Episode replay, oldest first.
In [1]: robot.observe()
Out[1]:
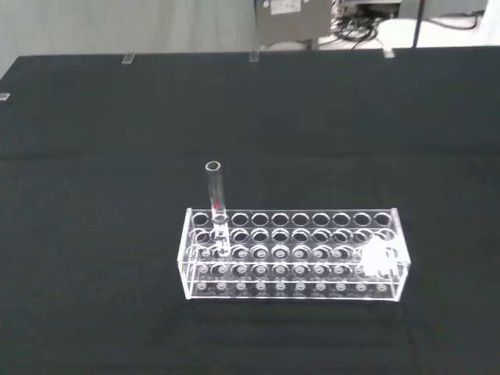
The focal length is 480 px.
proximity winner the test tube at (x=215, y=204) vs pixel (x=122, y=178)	The test tube at (x=215, y=204).
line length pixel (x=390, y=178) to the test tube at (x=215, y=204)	300 millimeters.
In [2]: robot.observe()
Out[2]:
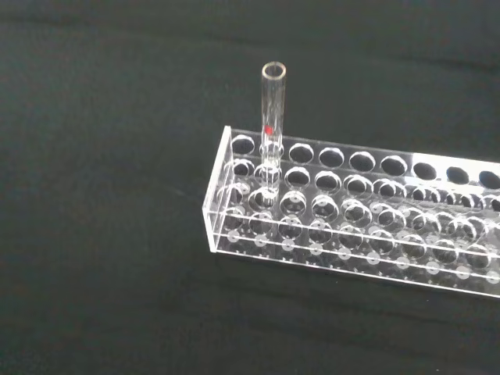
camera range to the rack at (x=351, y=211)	390 millimeters.
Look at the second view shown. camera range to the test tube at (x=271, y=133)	352 millimeters.
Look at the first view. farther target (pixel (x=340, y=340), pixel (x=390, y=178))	Pixel (x=390, y=178).
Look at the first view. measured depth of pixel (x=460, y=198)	674 millimeters.
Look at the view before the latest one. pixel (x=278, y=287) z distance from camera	561 millimeters.
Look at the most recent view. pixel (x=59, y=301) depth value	386 millimeters.
